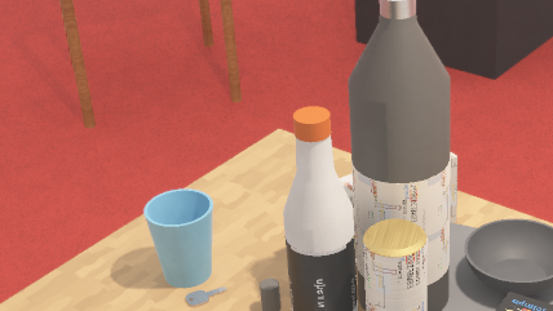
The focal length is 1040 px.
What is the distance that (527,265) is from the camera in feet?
3.347

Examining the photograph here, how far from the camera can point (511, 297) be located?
2.879 feet

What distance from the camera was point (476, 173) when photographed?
2385mm

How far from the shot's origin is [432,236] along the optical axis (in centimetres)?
92.5
